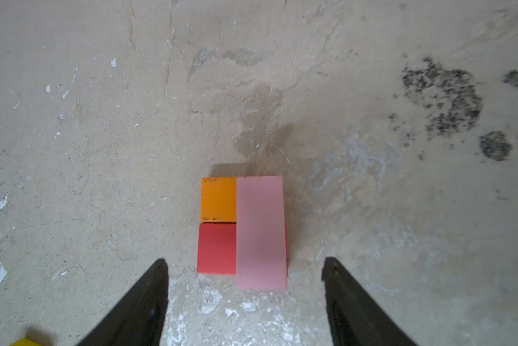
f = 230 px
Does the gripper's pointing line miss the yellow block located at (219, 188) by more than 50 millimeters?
no
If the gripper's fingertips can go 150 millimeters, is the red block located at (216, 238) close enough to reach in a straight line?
yes
